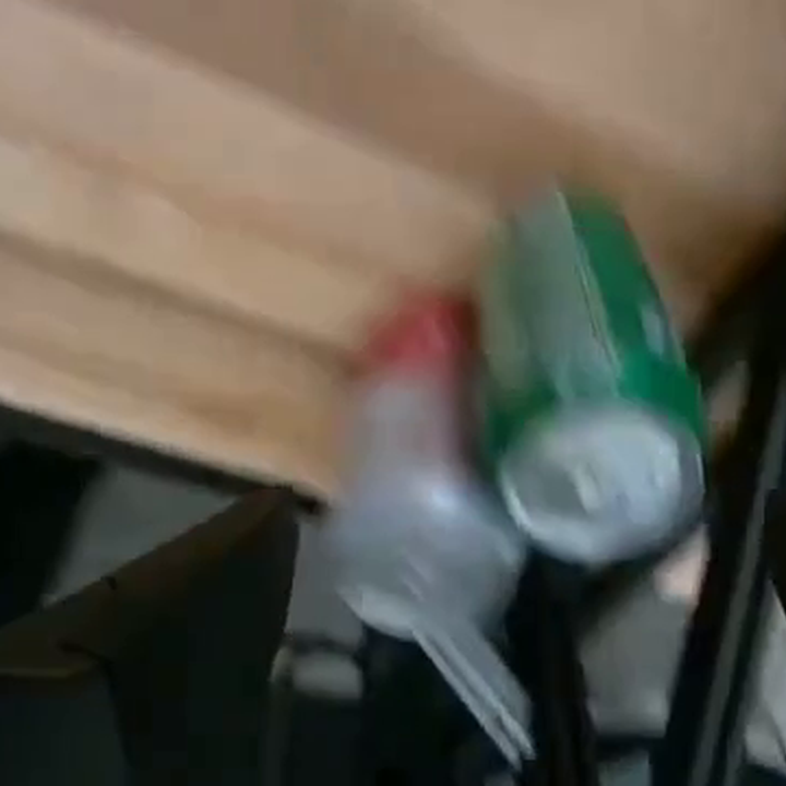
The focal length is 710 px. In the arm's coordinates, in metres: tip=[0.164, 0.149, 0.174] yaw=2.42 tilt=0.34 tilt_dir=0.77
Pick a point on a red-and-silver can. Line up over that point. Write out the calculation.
Red-and-silver can: at (405, 503)
Going straight down, the gripper lands at: (525, 112)
Error right in the picture ≈ -0.037 m
Error up in the picture ≈ -0.083 m
Picture right, in the arm's axes = (cos(yaw), sin(yaw)) = (cos(2.42), sin(2.42)) = (-0.751, 0.661)
Picture up, in the arm's axes = (-sin(yaw), cos(yaw)) = (-0.661, -0.751)
Move = error right × picture right + error up × picture up = -0.037 × (-0.751, 0.661) + (-0.083) × (-0.661, -0.751) = (0.083, 0.038) m
Target = tip + move = (0.164, 0.149) + (0.083, 0.038) = (0.247, 0.187) m
Length of the move = √(0.083² + 0.038²) = 0.091 m
Lined up before the move (within 0.02 m)? 0.091 ≥ 0.02, so no
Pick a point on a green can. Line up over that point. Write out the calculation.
Green can: at (588, 394)
Going straight down, the gripper lands at: (525, 112)
Error right in the picture ≈ 0.015 m
Error up in the picture ≈ -0.037 m
Picture right, in the arm's axes = (cos(yaw), sin(yaw)) = (cos(2.42), sin(2.42)) = (-0.751, 0.661)
Picture up, in the arm's axes = (-sin(yaw), cos(yaw)) = (-0.661, -0.751)
Move = error right × picture right + error up × picture up = 0.015 × (-0.751, 0.661) + (-0.037) × (-0.661, -0.751) = (0.013, 0.038) m
Target = tip + move = (0.164, 0.149) + (0.013, 0.038) = (0.177, 0.187) m
Length of the move = √(0.013² + 0.038²) = 0.040 m
Lined up before the move (within 0.02 m)? 0.040 ≥ 0.02, so no
